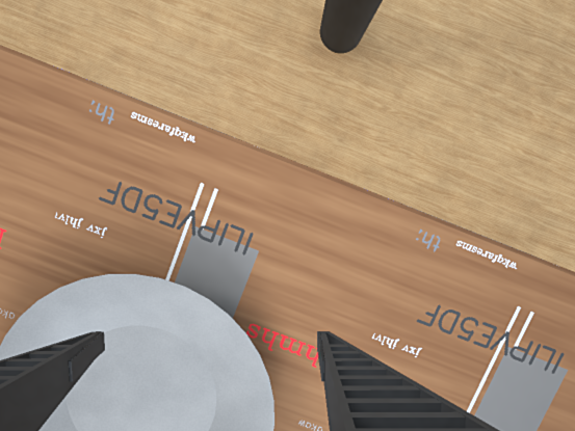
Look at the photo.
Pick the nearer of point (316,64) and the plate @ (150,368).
plate @ (150,368)

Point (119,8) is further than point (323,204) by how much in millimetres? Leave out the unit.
657

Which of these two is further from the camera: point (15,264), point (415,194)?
point (415,194)

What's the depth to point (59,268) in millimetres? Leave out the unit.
229

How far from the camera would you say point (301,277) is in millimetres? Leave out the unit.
227

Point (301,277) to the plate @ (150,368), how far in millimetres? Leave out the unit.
97

